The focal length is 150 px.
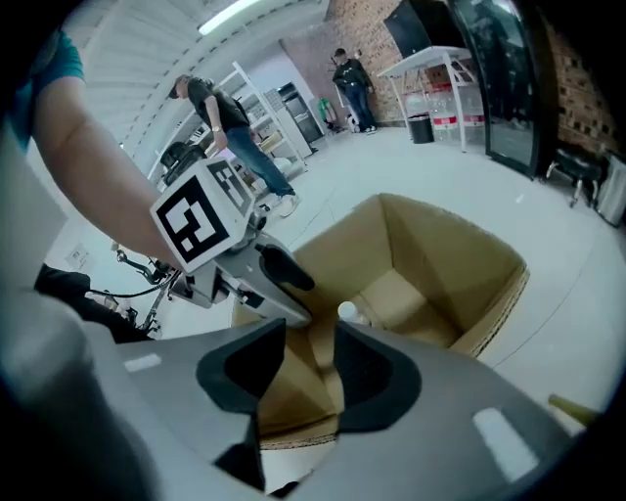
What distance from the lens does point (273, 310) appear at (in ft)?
0.46

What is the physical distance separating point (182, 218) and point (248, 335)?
98mm

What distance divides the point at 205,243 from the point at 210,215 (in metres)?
0.02

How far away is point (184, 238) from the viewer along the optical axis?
95 mm

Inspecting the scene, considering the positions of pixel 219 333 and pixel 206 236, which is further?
pixel 206 236

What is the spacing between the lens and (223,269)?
4.63 inches

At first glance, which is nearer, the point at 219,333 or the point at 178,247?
the point at 219,333

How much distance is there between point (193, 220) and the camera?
0.09 meters

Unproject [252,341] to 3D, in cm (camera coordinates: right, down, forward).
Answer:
(-2.9, 4.6, 6.1)

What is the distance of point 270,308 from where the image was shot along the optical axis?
14.0 cm

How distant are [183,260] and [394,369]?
0.507 feet

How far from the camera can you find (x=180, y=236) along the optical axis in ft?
0.31

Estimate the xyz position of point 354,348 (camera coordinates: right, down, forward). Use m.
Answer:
(0.022, 0.056, 0.069)

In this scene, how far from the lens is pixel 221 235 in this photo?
95mm

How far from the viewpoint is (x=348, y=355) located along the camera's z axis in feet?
0.24

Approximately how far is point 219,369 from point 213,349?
0.041 feet
